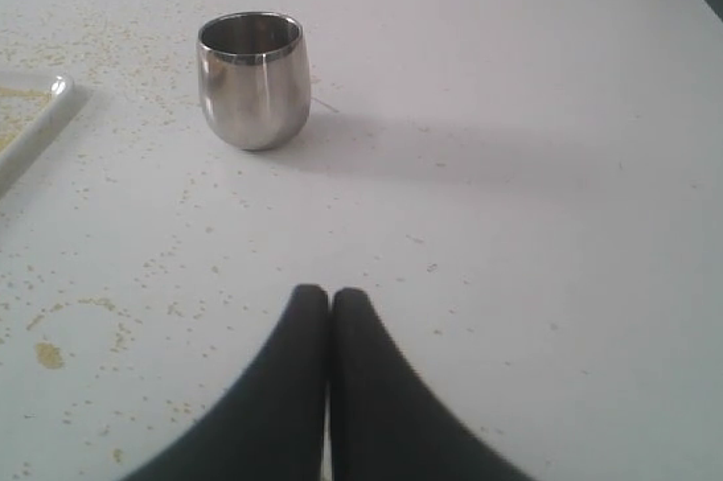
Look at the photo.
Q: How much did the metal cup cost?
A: Can't tell from the photo.
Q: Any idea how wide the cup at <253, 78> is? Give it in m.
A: The breadth of the cup at <253, 78> is about 0.077 m.
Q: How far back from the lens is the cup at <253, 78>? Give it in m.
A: Seen from the camera, the cup at <253, 78> lies at a depth of 0.416 m.
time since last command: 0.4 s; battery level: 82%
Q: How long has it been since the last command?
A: It has been 0.4 s since the last command.
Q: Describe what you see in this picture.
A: A shiny metal cup stands on a white surface scattered with small yellowish-brown crumbs, with part of a pale tray at the left edge and the dark gripper fingers in front.
